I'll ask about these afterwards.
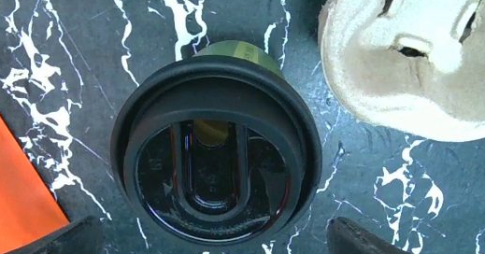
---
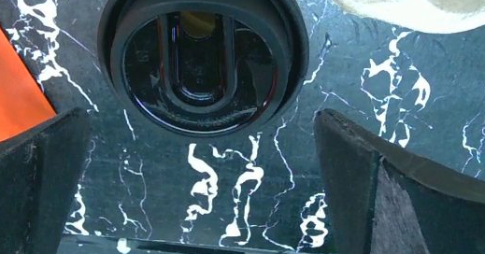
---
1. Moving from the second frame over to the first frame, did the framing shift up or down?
Up
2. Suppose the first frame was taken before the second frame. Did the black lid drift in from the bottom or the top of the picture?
The bottom
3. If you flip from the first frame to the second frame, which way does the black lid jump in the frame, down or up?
Up
